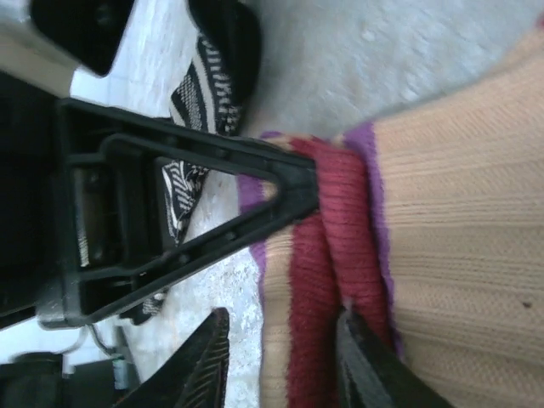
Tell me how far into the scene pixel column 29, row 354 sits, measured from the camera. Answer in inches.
15.4 in

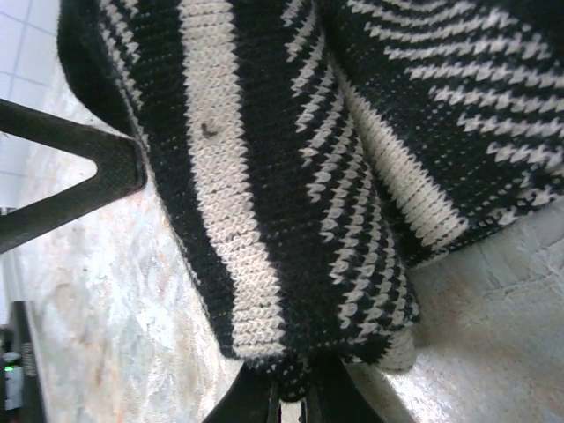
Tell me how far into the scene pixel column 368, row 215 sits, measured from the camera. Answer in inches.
2.6 in

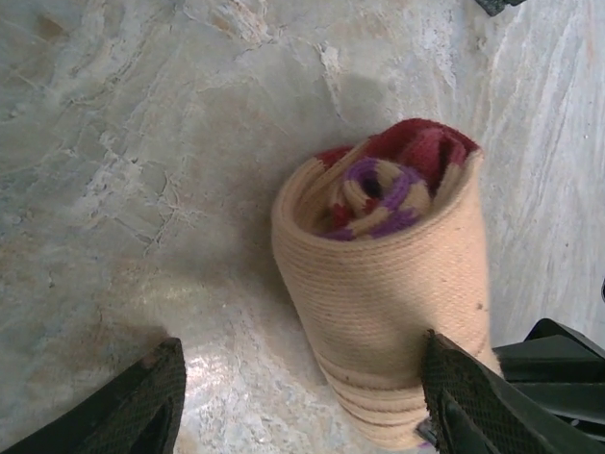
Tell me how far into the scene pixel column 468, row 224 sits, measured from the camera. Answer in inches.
3.7 in

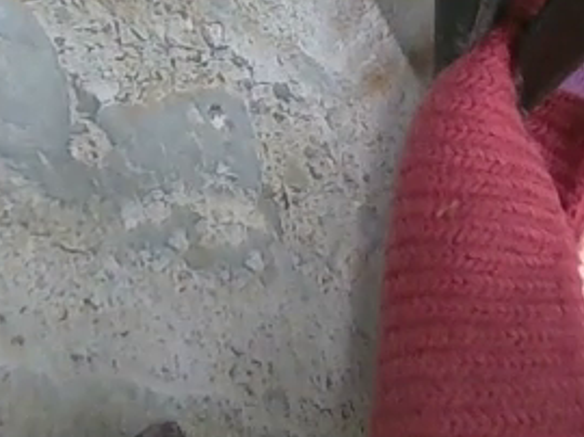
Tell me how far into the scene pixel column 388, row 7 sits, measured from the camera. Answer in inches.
5.5 in

